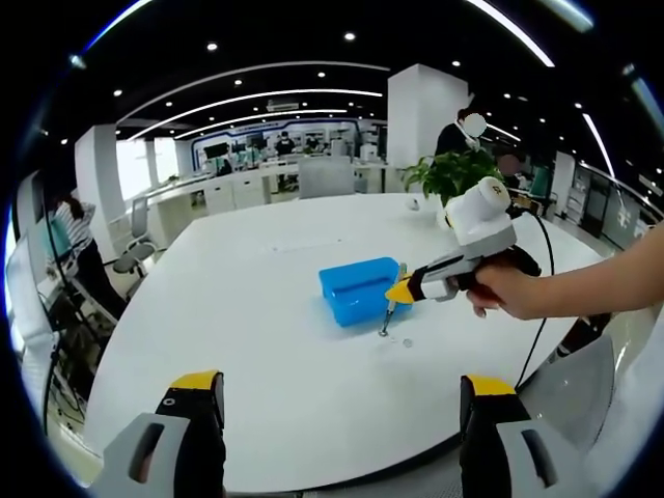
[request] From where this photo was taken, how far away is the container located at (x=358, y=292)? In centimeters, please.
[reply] 45.4 centimeters from the camera.
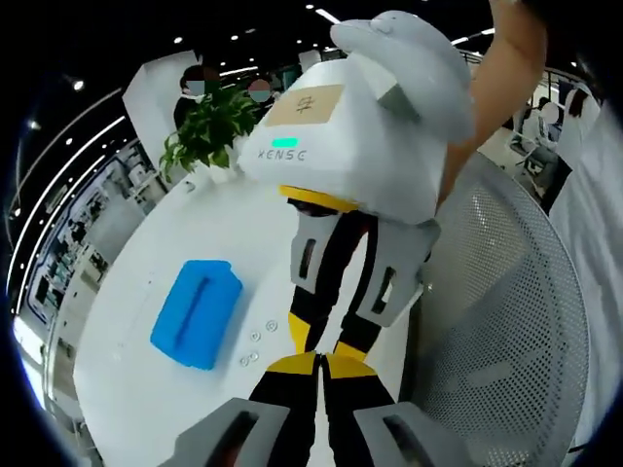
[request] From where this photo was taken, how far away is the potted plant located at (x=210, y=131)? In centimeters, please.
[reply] 44.9 centimeters from the camera.
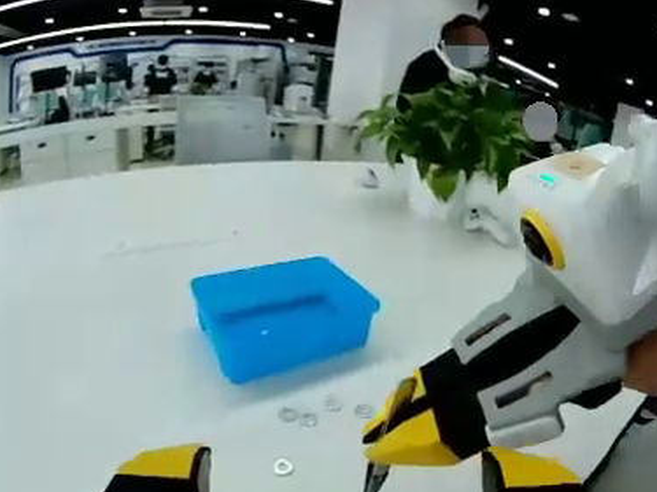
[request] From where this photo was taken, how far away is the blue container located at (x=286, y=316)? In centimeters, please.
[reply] 41.0 centimeters from the camera.
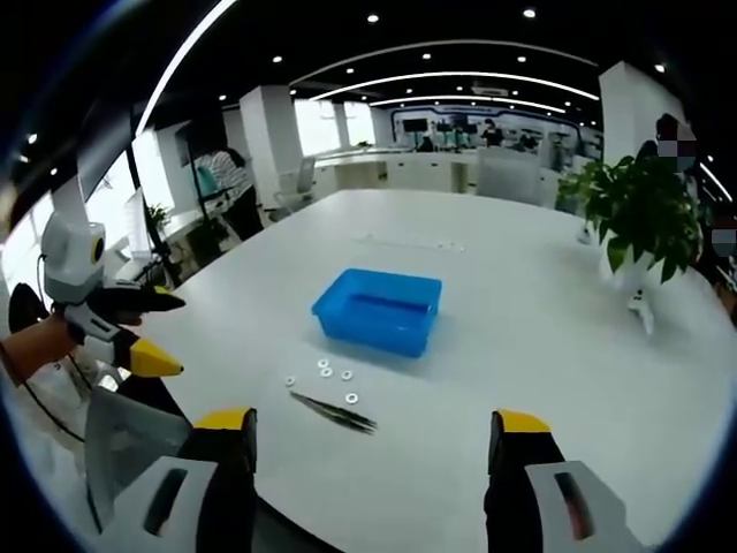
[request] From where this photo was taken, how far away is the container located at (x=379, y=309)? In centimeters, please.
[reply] 39.8 centimeters from the camera.
